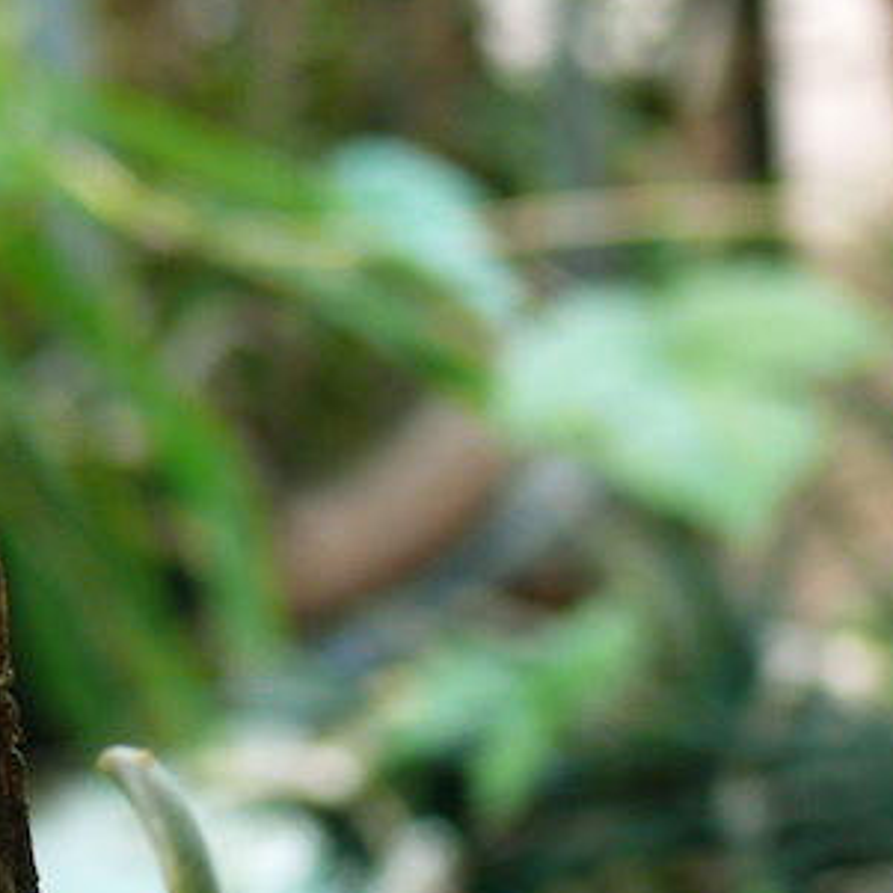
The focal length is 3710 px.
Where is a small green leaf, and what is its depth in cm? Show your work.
Pixel: (686, 387)
Edges: (493, 396), (873, 354)
Span in the image = √((873 − 493)² + (396 − 354)²) = 382 px
Actual span ≈ 7.8 cm
Depth = focal length × actual span ÷ span in the image = 3710 × 7.8 ÷ 382 = 75.8 cm
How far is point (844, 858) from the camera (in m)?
0.806
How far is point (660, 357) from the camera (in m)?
0.761
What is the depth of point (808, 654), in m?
0.845
